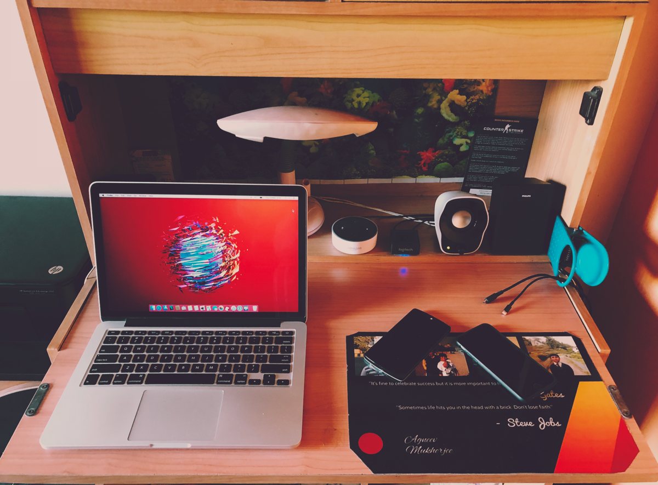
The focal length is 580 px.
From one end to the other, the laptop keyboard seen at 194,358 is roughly 27 centimeters.
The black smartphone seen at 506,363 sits 79 centimeters from the camera.
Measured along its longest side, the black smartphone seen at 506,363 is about 13 centimeters.
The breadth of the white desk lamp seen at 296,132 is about 23 centimeters.
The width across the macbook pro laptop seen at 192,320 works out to 30 centimeters.
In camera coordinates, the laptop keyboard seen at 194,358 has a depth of 79 centimeters.
